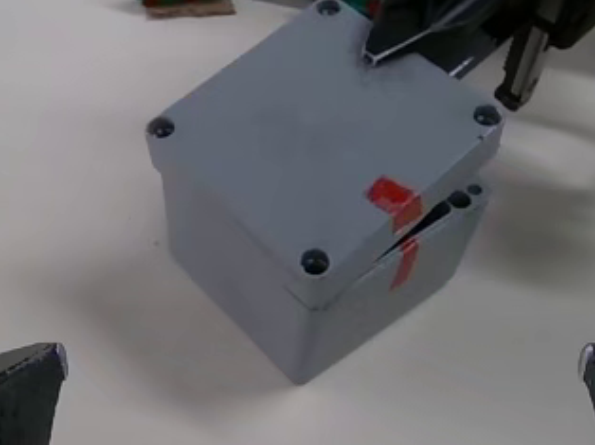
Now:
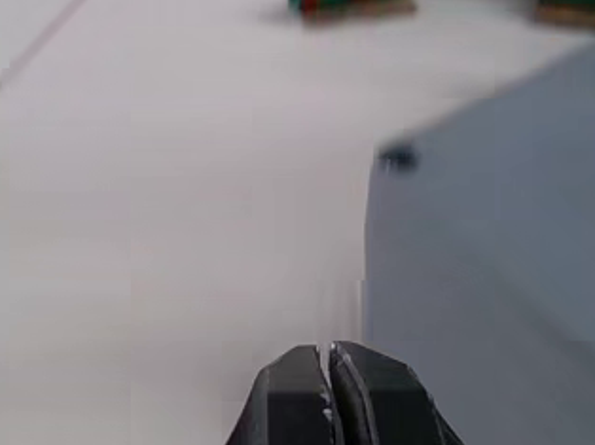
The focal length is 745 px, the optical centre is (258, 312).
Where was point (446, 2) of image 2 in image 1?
[257, 9]
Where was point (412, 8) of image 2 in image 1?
[231, 11]
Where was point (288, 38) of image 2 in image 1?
[134, 27]
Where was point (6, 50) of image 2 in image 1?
out of view
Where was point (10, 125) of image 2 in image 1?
out of view
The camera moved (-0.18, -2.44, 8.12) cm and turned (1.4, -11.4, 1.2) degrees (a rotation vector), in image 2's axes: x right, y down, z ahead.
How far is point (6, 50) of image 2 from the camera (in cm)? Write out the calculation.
Match in image 1: out of view, so can't triangulate
Depth ~ 26.6 cm
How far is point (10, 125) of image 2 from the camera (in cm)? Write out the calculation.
Match in image 1: out of view, so can't triangulate
Depth ~ 24.0 cm
